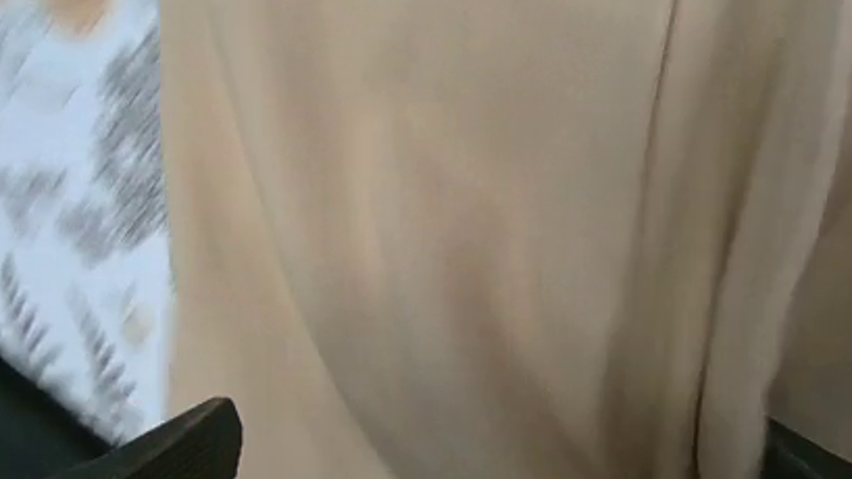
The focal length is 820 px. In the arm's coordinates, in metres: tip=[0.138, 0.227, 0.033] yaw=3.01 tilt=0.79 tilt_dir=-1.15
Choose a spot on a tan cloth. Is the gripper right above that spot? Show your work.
Tan cloth: at (605, 136)
Going straight down, the gripper lands at: (498, 401)
Error right in the image ~ 0.019 m
Error up in the image ~ 0.051 m
Image right, in the arm's axes = (cos(yaw), sin(yaw)) = (cos(3.01), sin(3.01)) = (-0.991, 0.131)
Image up, in the arm's axes = (-sin(yaw), cos(yaw)) = (-0.131, -0.991)
Move = error right * image right + error up * image up = 0.019 * (-0.991, 0.131) + 0.051 * (-0.131, -0.991) = (-0.026, -0.048) m
New position = tip + move = (0.138, 0.227) + (-0.026, -0.048) = (0.112, 0.179) m
Length of the move = sqrt((-0.026)**2 + (-0.048)**2) = 0.055 m
Lined up (within 0.02 m)? 0.055 >= 0.02, so no
